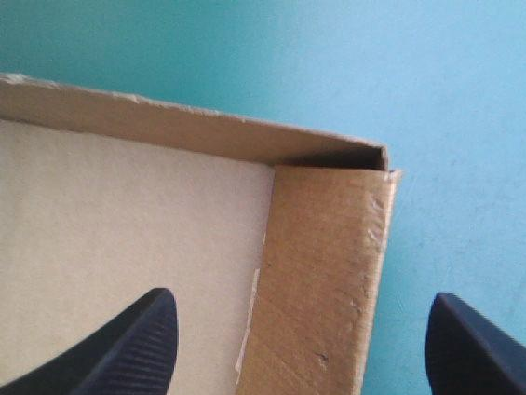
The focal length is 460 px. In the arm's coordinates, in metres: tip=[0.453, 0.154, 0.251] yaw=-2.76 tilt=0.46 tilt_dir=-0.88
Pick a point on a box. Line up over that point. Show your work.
Box: at (328, 193)
Where the gripper would land: (325, 290)
Gap right in the picture ≈ -0.001 m
Gap up in the picture ≈ 0.043 m
Picture right, in the arm's axes = (cos(yaw), sin(yaw)) = (cos(-2.76), sin(-2.76)) = (-0.928, -0.372)
Picture up, in the arm's axes = (-sin(yaw), cos(yaw)) = (0.372, -0.928)
Move = gap right · picture right + gap up · picture up = -0.001 · (-0.928, -0.372) + 0.043 · (0.372, -0.928) = (0.017, -0.040) m
Target = tip + move = (0.453, 0.154) + (0.017, -0.040) = (0.470, 0.114) m
Length of the move = √(0.017² + (-0.040)²) = 0.043 m
Already lined up (within 0.02 m)? 0.043 ≥ 0.02, so no
